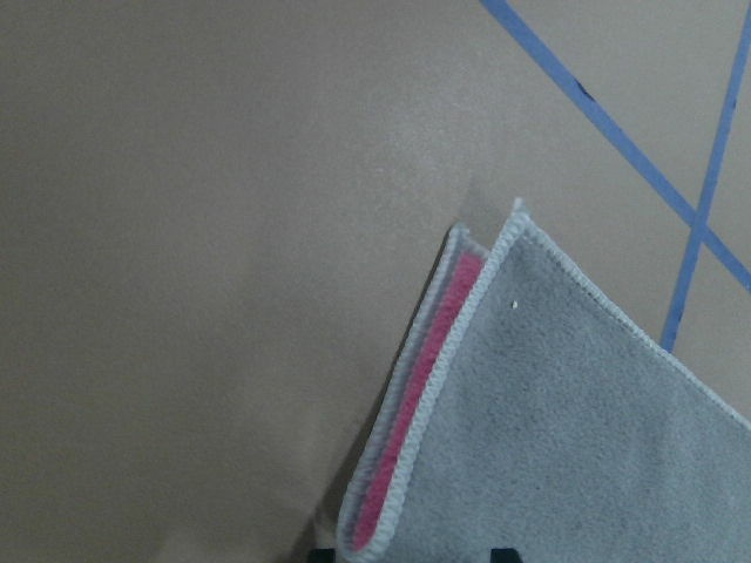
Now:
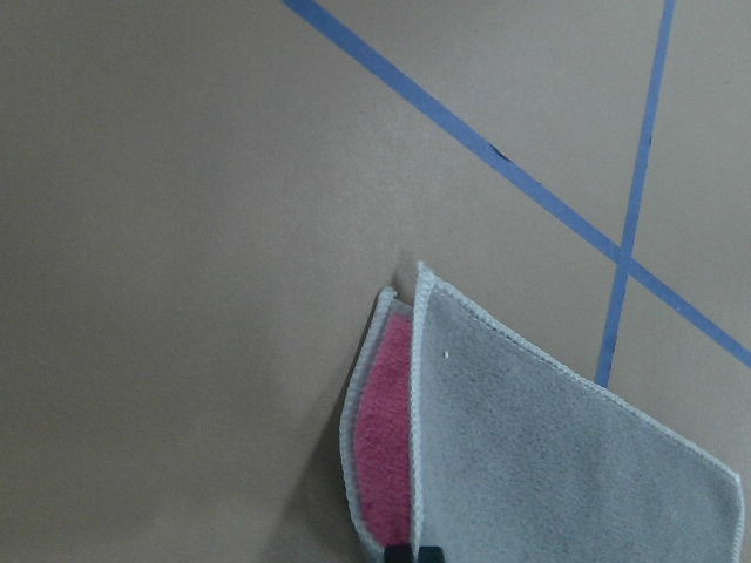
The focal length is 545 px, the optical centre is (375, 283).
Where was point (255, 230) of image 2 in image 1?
[326, 129]
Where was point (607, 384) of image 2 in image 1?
[673, 354]
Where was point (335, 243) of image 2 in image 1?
[407, 157]
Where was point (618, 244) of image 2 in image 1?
[695, 208]
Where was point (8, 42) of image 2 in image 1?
out of view
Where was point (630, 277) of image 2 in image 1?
[703, 245]
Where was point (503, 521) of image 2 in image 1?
[558, 481]
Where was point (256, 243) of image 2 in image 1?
[326, 143]
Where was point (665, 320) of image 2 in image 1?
[734, 296]
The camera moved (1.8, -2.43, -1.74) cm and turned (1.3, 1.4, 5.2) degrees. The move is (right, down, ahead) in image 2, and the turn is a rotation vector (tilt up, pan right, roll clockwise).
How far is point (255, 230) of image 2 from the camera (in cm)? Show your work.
Same point in image 1: (326, 129)
Lens distortion: small
With the camera's turn undone = (326, 129) rotated by (-1.3, -1.4, -5.2) degrees = (300, 147)
Disparity in y = 147 - 230 = -83 px
Pixels from centre = 147 - 283 = -136 px
Depth = (focal length * move down - pixels from centre * move ahead) / disparity = (545 * (-2.43) - (-136) * (-1.74)) / (-83) = (-1324.35 - 236.64) / (-83) = -1560.99 / (-83) = 18.8 cm
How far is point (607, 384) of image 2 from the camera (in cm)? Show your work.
Same point in image 1: (673, 354)
Lens distortion: small
With the camera's turn undone = (673, 354) rotated by (-1.3, -1.4, -5.2) degrees = (662, 339)
Disparity in x = 662 - 607 = 55 px
Pixels from centre = 662 - 375 = 287 px
Depth = (focal length * move right - pixels from centre * move ahead) / disparity = (545 * 1.8 - 287 * (-1.74)) / 55 = (981 - (-499.38)) / 55 = 1480.38 / 55 = 26.9 cm
